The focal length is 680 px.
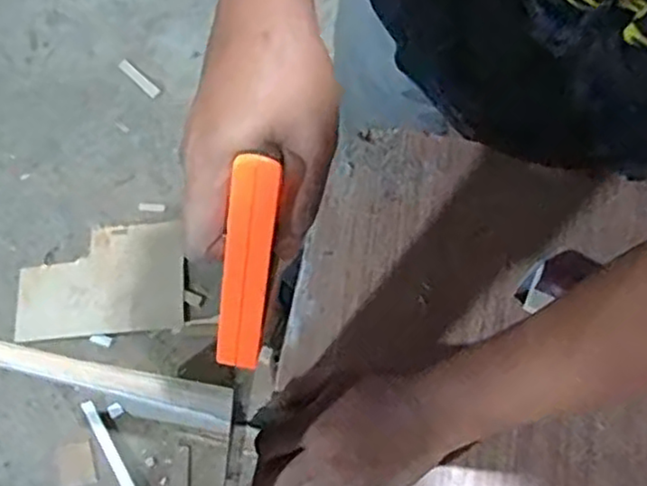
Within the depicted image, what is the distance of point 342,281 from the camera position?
571 millimetres

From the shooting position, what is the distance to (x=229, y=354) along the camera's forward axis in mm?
358

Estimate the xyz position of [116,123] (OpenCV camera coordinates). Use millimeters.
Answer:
(-445, -250, 1453)

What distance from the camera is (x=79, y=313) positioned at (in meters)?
1.28

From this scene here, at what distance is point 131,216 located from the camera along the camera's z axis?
138.6cm

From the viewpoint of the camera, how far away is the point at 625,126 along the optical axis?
50.6cm

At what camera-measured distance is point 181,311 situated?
50.86 inches

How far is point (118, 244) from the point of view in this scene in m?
1.35

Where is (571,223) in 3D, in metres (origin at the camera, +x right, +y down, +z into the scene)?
(0.207, -0.013, 0.599)

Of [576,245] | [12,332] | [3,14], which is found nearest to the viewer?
[576,245]

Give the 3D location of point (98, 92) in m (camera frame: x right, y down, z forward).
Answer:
(-0.488, -0.319, 1.473)

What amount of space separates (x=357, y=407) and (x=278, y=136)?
225 mm

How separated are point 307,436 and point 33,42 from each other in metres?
1.36

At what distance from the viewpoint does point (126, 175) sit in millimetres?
1412

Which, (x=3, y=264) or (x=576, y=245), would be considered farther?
(x=3, y=264)

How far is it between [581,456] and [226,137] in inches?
14.99

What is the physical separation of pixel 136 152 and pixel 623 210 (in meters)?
1.06

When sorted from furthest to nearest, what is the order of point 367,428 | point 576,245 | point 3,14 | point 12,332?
point 3,14 → point 12,332 → point 576,245 → point 367,428

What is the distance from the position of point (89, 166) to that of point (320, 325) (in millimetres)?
1014

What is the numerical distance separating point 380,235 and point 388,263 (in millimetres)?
27

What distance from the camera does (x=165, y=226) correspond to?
4.528 feet
